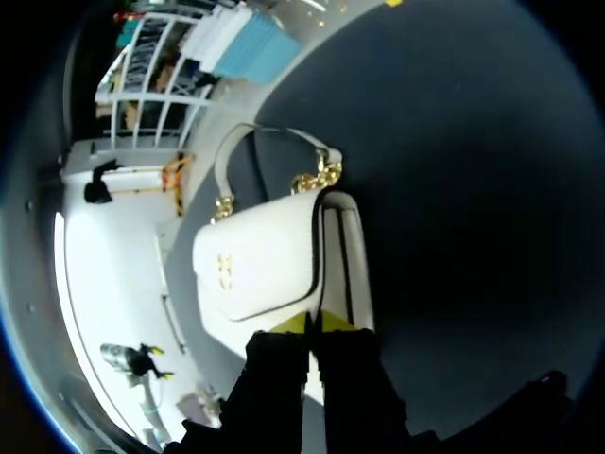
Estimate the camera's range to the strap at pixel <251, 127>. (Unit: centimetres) ~20.6 cm
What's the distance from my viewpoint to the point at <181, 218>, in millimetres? ~2652 mm
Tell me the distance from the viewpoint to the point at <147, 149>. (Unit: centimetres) ~234.5 cm
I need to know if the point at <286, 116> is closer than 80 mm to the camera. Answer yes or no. No
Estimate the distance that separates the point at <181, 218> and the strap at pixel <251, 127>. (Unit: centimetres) ~313.8 cm
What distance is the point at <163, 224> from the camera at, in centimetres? ~238.2 cm
